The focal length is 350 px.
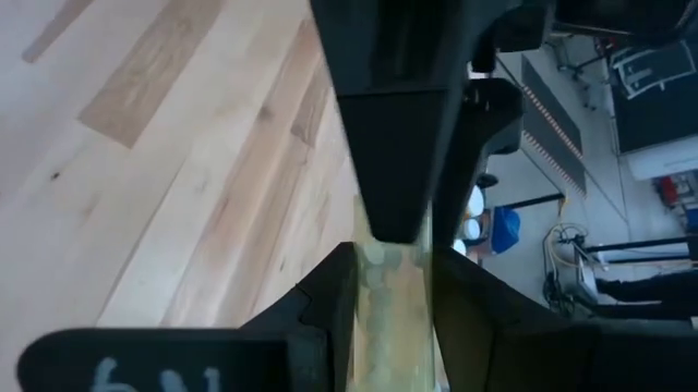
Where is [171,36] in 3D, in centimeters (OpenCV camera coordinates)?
(-19.2, -17.0, 36.8)

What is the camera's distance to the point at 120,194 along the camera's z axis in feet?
1.00

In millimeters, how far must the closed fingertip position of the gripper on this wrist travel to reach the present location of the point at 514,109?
100

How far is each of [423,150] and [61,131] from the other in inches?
12.97

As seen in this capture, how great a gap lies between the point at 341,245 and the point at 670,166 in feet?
19.04

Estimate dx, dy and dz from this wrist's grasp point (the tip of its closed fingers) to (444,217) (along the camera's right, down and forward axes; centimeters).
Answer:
(2.5, -1.1, 2.9)

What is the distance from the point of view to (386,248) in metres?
0.10

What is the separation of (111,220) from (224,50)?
226 mm

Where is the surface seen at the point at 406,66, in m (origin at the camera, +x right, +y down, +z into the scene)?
(0.012, -0.031, 0.083)

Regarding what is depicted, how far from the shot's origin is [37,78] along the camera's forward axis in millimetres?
285

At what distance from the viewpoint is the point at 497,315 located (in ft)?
0.21

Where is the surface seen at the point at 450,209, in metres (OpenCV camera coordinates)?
(0.038, 0.004, 0.140)

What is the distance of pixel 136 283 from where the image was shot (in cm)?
29.7

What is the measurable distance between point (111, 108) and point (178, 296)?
180 millimetres

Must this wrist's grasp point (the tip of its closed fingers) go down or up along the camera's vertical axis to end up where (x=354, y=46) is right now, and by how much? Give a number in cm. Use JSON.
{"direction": "up", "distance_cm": 5.5}

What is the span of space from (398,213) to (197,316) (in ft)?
0.99

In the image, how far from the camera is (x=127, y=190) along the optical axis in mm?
309

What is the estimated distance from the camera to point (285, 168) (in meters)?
0.43

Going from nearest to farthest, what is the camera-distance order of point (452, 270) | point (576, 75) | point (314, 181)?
point (452, 270)
point (314, 181)
point (576, 75)

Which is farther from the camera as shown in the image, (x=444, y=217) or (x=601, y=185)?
(x=601, y=185)

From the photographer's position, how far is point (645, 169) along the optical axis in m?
4.56

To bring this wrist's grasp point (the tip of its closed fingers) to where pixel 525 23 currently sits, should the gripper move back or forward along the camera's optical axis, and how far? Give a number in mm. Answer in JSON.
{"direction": "forward", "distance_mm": 26}

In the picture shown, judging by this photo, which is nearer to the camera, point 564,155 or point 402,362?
point 402,362

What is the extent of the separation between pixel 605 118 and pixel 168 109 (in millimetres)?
6089

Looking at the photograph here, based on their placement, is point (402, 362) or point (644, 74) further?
point (644, 74)

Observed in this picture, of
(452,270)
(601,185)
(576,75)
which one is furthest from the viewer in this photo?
(576,75)

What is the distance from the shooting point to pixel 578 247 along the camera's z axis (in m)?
3.08
